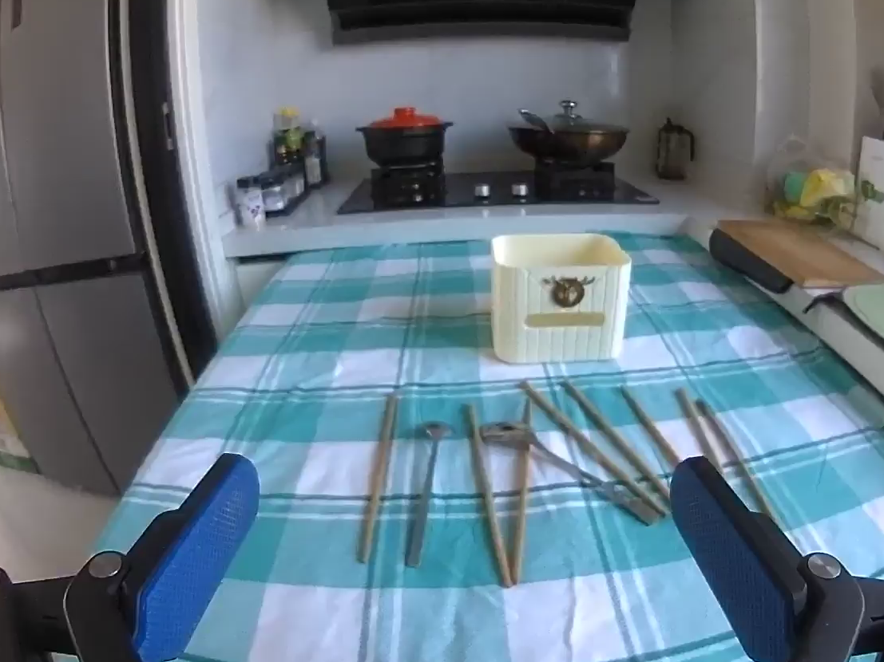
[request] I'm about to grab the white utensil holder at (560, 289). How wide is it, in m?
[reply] about 0.158 m
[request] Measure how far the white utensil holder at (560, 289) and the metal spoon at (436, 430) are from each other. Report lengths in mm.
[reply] about 208 mm
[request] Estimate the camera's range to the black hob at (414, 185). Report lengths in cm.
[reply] about 119.9 cm
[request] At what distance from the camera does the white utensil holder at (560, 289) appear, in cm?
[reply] about 54.6 cm
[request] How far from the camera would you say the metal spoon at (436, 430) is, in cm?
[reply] about 48.0 cm
